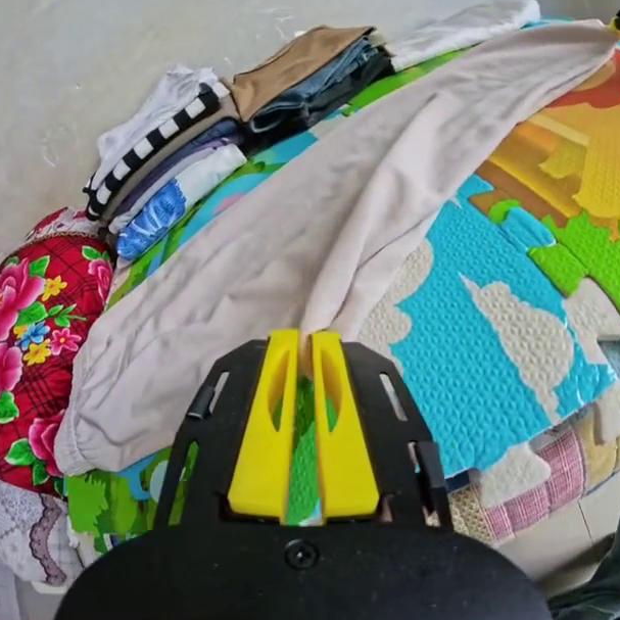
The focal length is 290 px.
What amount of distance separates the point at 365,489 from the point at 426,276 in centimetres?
19.6

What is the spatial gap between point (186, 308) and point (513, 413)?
1.215 ft

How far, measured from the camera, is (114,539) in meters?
0.26

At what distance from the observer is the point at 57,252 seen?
0.65 meters

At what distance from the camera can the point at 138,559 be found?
0.123ft

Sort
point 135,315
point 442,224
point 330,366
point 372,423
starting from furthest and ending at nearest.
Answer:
1. point 135,315
2. point 442,224
3. point 330,366
4. point 372,423

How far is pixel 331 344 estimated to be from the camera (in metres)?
0.11

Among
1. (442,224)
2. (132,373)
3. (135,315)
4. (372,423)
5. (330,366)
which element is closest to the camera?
(372,423)

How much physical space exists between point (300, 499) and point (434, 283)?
19.8cm

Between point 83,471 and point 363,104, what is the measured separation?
0.81 meters

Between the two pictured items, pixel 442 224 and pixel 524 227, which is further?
pixel 442 224

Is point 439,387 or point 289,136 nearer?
point 439,387

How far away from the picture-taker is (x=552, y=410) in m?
0.13

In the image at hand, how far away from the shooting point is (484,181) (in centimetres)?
23.5

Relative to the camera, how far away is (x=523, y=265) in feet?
0.59

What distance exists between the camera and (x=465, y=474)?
0.517ft

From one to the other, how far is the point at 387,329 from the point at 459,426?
92mm

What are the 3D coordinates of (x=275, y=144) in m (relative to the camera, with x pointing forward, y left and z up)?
(0.592, 0.078, 0.375)

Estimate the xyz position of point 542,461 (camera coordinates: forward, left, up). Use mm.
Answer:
(125, -143, -89)

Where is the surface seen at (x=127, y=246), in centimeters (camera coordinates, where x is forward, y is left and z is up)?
(64.3, 46.7, 16.8)

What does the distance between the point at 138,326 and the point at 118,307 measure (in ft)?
0.30

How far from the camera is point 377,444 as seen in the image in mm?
71
